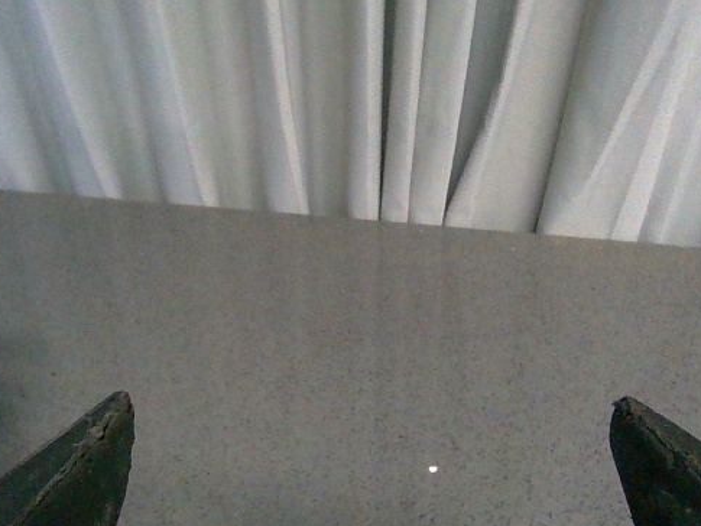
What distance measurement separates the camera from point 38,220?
27.28 inches

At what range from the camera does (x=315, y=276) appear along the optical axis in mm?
578

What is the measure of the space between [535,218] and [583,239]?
0.06 m

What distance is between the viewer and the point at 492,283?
563 mm

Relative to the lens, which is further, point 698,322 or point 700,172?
point 700,172

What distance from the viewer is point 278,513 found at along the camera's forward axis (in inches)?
13.50

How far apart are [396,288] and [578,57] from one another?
272 mm

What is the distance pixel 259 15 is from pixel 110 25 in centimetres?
18.9

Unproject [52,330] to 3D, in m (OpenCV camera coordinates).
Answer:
(-0.267, 0.060, 0.501)

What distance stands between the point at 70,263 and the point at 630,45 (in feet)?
1.90

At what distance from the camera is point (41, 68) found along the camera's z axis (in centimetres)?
66.5

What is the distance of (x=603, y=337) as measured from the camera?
49.1cm

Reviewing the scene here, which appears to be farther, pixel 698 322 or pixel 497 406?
pixel 698 322

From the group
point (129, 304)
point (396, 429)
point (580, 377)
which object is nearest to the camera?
point (396, 429)

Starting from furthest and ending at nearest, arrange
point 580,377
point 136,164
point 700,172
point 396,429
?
point 136,164, point 700,172, point 580,377, point 396,429

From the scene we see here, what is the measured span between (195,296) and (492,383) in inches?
11.19

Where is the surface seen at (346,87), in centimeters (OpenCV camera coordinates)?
(-0.5, -18.6, 61.7)

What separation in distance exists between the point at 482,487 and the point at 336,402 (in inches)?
4.74

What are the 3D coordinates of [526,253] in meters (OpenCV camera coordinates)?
(0.184, -0.009, 0.610)

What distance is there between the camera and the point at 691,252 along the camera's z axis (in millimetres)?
608

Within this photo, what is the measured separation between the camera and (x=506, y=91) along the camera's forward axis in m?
0.56

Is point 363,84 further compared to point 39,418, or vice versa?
point 363,84

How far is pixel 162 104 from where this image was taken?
66.0cm
